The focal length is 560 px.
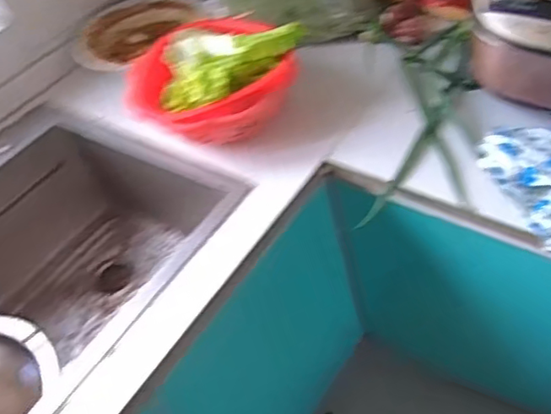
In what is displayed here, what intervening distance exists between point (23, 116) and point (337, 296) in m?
0.656

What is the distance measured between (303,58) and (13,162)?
0.480 meters

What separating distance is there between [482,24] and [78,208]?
746mm

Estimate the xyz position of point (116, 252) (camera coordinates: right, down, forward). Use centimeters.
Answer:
(-26.7, 7.5, 112.5)

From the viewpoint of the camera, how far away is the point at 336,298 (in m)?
1.200

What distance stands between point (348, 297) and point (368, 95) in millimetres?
495

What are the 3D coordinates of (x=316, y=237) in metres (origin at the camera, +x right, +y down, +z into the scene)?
(0.085, 0.055, 1.078)

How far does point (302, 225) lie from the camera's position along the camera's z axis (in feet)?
3.437

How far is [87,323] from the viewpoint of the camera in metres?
1.024

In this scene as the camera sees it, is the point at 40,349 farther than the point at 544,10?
Yes

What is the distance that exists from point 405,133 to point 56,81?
608mm

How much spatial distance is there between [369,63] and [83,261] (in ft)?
1.988

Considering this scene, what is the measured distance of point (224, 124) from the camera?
2.762ft

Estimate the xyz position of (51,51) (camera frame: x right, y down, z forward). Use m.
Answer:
(-0.364, -0.270, 1.061)

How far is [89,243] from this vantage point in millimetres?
1103

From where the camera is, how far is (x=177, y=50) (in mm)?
969

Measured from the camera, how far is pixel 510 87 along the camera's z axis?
2.482ft

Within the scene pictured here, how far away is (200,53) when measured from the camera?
0.955 metres

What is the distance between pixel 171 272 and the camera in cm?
79.4
